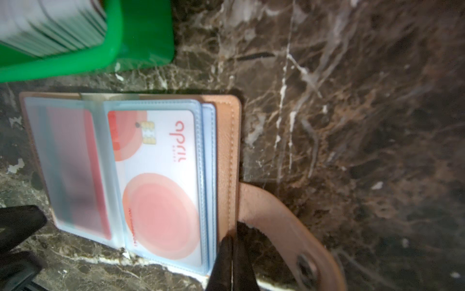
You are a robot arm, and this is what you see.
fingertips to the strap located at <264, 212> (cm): 3
